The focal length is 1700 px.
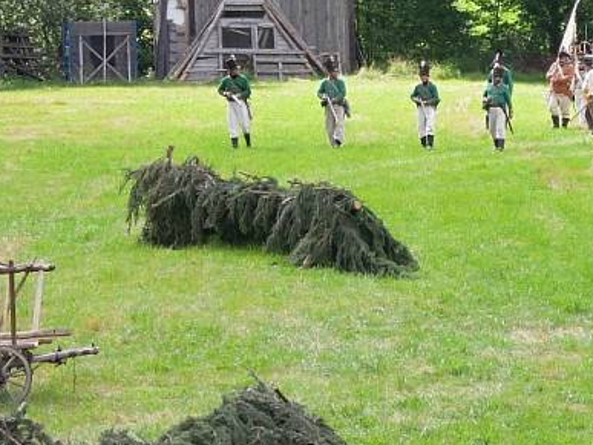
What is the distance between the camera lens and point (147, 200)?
23.7 metres

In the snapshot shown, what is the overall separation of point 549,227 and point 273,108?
19.5m

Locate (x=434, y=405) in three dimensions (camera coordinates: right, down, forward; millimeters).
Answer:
(1195, 1586, 14772)

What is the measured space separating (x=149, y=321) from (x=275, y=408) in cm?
745

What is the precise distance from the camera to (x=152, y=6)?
64567 millimetres

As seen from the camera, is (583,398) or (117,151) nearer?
(583,398)

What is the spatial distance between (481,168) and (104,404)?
53.8 feet

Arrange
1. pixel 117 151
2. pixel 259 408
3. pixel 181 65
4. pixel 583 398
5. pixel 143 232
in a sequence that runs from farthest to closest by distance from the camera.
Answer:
pixel 181 65 → pixel 117 151 → pixel 143 232 → pixel 583 398 → pixel 259 408

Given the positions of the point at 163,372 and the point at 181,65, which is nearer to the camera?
the point at 163,372

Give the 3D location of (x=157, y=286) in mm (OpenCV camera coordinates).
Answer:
(-1691, 771, 20752)

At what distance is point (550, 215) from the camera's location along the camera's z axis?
25.7 meters

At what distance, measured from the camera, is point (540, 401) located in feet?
49.0

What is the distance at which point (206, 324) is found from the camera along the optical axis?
18.5 meters

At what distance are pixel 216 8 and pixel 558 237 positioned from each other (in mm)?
37916

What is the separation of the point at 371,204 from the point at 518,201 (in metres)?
2.37

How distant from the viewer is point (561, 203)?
26.7m

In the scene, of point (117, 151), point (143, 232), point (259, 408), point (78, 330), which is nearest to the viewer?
point (259, 408)

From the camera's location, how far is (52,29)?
207ft

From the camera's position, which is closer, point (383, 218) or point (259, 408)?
point (259, 408)

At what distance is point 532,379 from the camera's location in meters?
15.8

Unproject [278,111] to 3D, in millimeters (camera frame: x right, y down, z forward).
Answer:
(-458, -2769, 42445)

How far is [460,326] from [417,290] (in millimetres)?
1887

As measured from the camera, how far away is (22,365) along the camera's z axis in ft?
48.4
